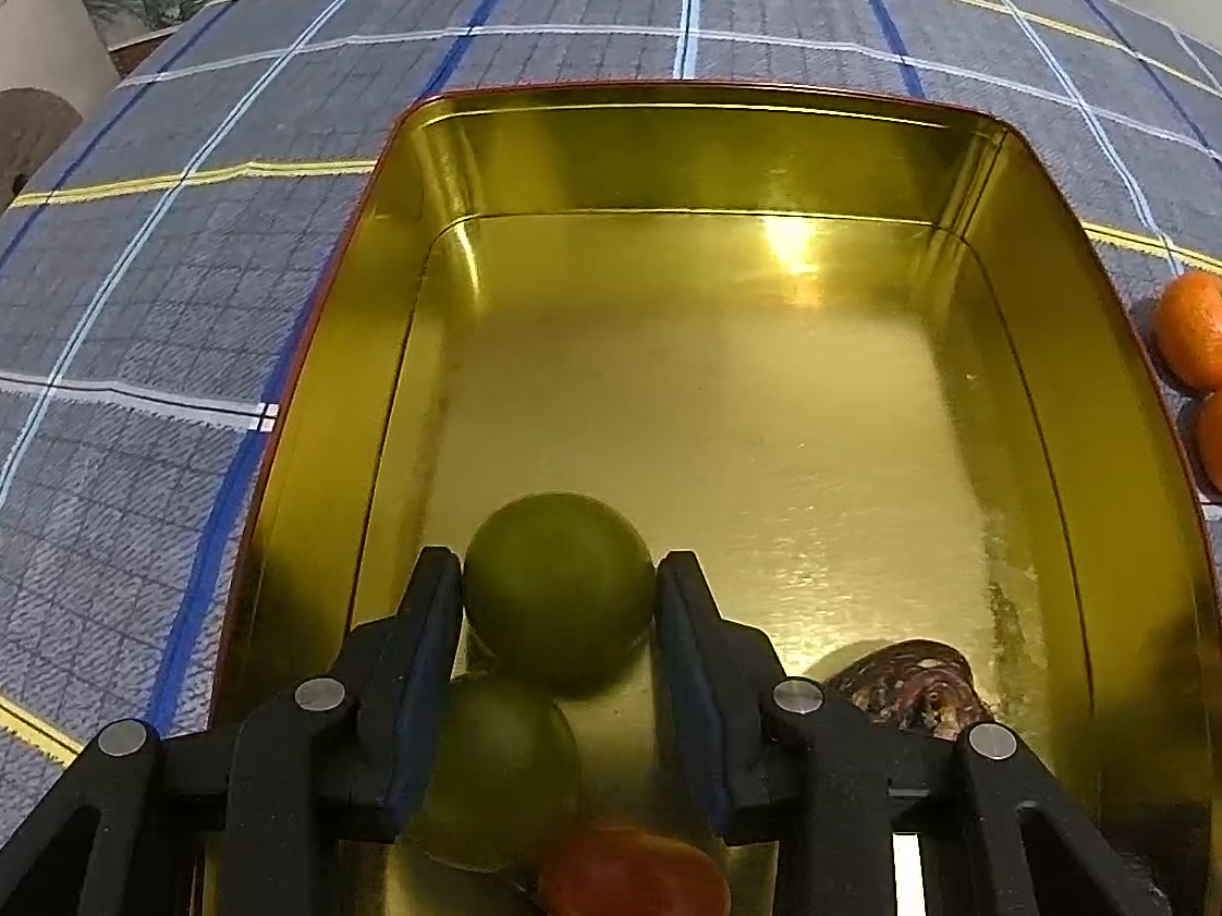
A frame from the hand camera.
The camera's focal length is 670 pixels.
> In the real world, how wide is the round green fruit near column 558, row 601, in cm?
about 3 cm
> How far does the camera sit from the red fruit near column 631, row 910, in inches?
about 3 in
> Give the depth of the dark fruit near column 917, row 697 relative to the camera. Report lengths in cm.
about 10 cm
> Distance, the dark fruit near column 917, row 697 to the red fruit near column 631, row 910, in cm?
about 6 cm
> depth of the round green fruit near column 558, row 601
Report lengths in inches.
about 4 in
